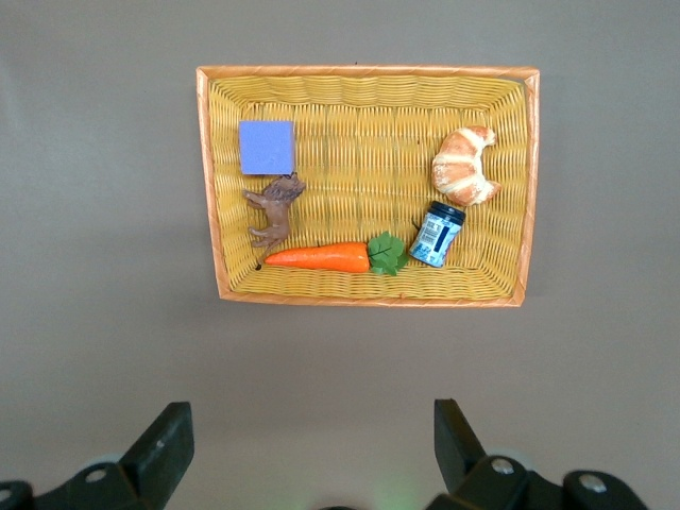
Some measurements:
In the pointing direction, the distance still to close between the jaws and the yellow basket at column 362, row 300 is 358 millimeters.
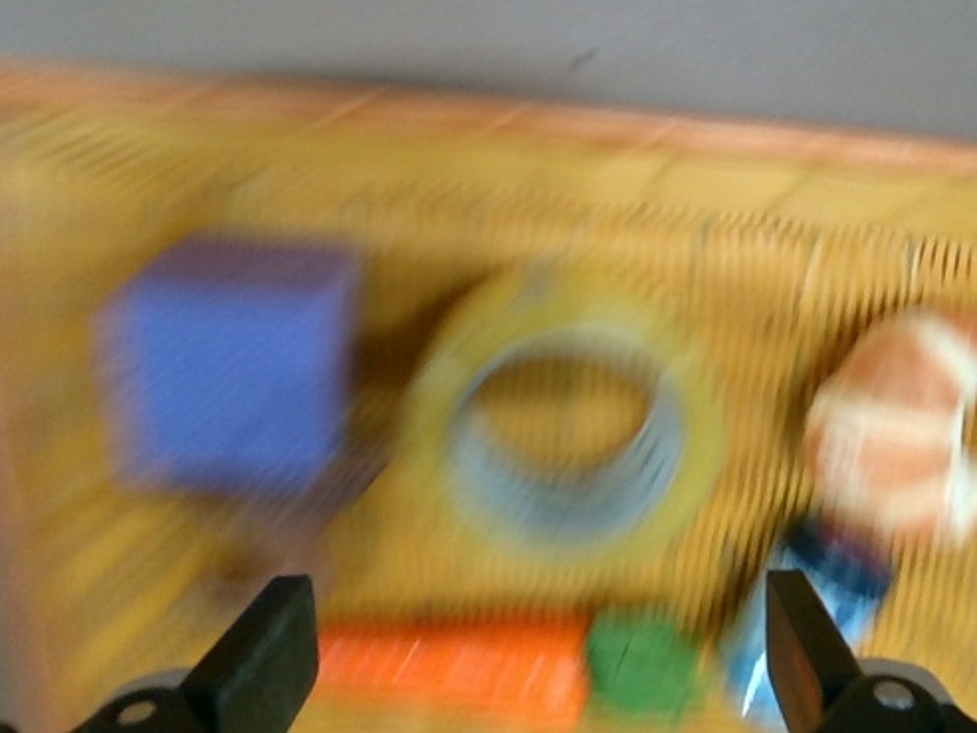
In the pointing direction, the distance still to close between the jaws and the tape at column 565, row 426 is 149 millimeters.
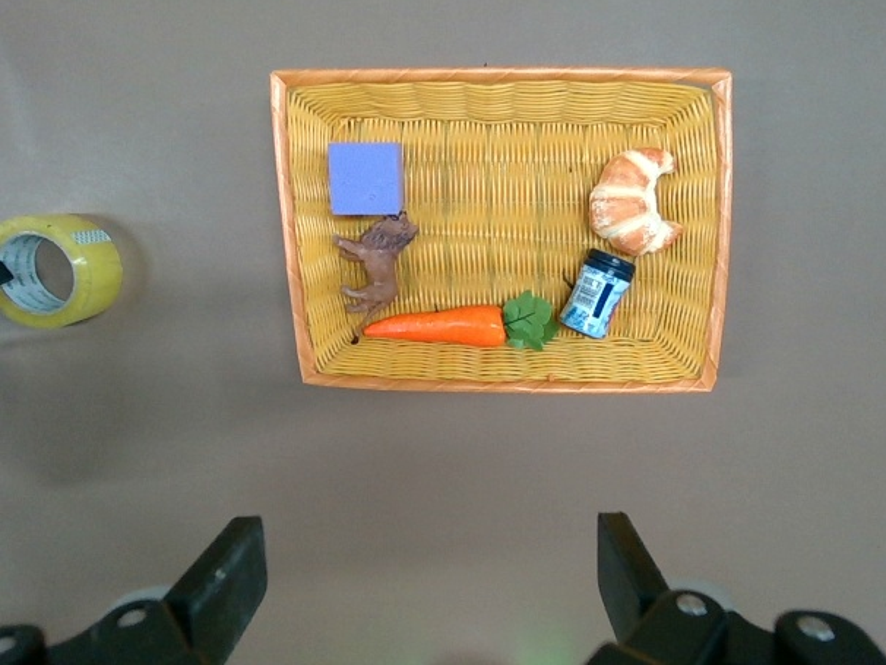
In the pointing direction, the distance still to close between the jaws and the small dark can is 368 millimeters.
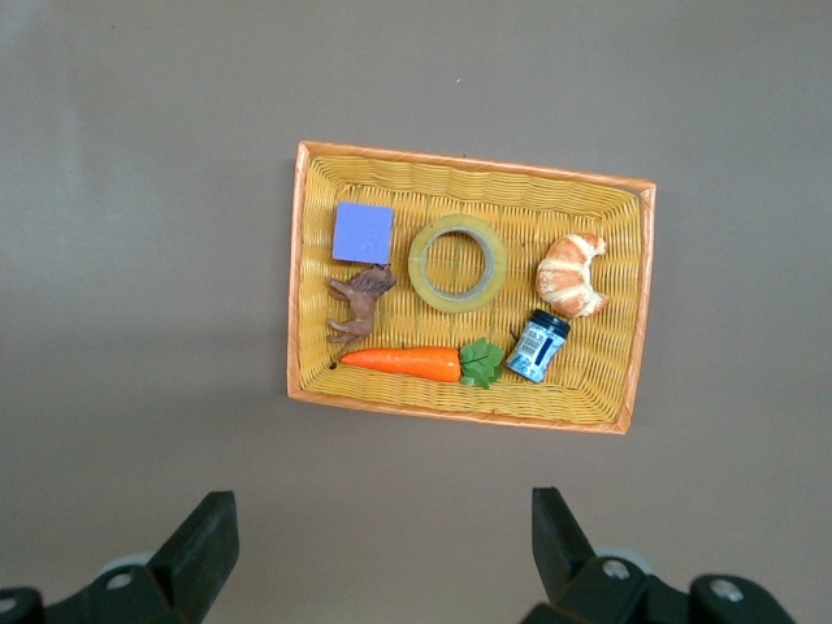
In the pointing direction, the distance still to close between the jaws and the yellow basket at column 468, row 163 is 387 millimeters.
